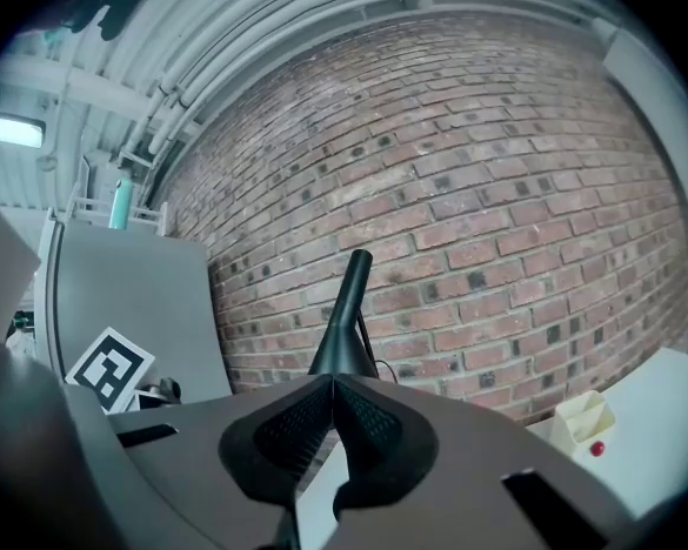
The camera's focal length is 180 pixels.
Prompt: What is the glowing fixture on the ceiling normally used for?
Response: Lighting the room

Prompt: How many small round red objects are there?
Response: One

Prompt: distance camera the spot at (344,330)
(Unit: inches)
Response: 10.5

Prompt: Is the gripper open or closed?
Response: The gripper is closed, with its fingertips touching.

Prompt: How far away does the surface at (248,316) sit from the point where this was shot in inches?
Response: 21.7

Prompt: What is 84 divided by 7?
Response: 84 divided by 7 is 12.

